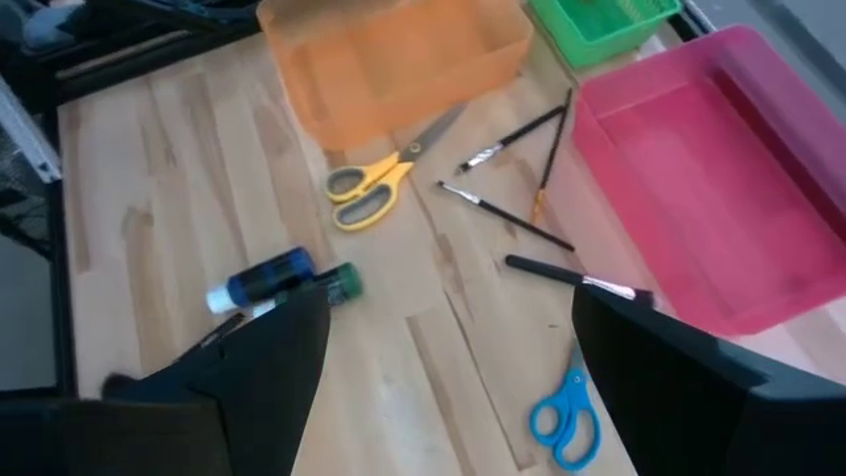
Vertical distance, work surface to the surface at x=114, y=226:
0.0 in
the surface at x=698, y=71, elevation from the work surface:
0.7 in
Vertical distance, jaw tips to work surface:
11.8 in
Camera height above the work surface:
16.1 in
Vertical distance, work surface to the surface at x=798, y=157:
0.7 in
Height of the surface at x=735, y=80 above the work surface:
0.8 in
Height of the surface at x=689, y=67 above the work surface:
1.1 in
